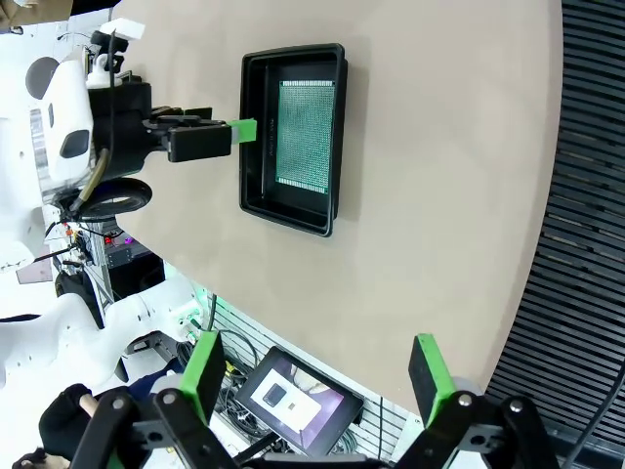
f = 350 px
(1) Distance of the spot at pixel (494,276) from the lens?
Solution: The depth is 28 centimeters.
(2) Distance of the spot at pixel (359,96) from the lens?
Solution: The depth is 31 centimeters.
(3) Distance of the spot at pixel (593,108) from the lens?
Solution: The depth is 17 centimeters.
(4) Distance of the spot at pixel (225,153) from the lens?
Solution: The depth is 31 centimeters.
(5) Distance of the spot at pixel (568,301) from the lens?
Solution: The depth is 22 centimeters.
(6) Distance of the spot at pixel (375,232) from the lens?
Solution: The depth is 35 centimeters.
